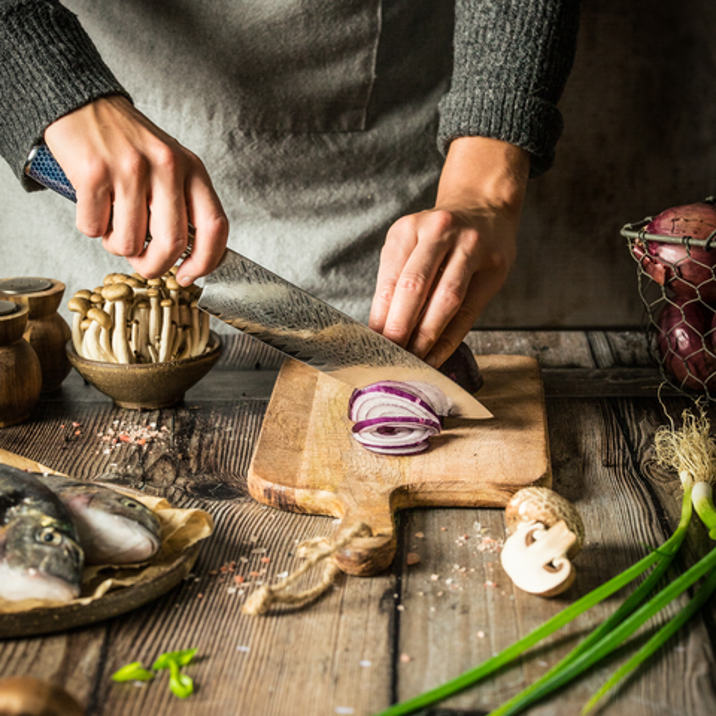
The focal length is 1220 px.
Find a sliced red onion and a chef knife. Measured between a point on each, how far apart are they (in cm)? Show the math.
Sliced red onion: pixel (396, 416), depth ≈ 77.8 cm
Chef knife: pixel (290, 315), depth ≈ 79.4 cm
Difference across the image ≈ 9.4 cm
Depth difference = 79.4 − 77.8 = 1.6 cm
Straight-line distance = √(difference across the image² + depth difference²) = √(9.4² + 1.6²) = 9.5 cm
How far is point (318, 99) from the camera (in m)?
1.020
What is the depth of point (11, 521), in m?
0.622
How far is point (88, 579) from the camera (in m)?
0.637
